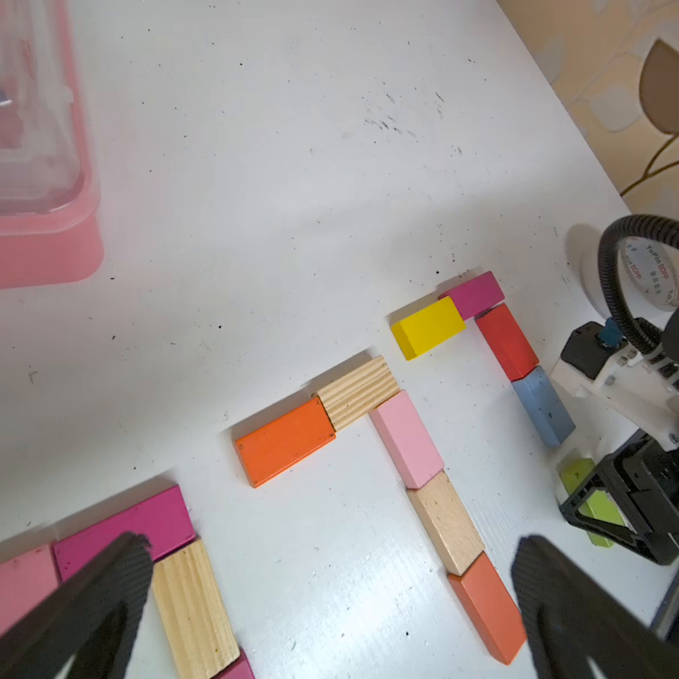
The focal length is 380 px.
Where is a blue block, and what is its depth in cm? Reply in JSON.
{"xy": [534, 390], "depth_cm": 33.2}
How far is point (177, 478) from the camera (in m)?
0.223
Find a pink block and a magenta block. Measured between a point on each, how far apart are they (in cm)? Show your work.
Pink block: at (398, 422), depth ~ 27.0 cm
Magenta block: at (477, 293), depth ~ 33.9 cm
Offset in the image plane ~ 12.5 cm
Depth offset = 33.9 - 27.0 = 6.9 cm
Straight-line distance = sqrt(offset in the image plane**2 + depth offset**2) = sqrt(12.5**2 + 6.9**2) = 14.3 cm
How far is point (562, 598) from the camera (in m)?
0.076
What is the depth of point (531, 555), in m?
0.088
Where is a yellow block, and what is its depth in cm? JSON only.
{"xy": [432, 323], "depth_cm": 30.8}
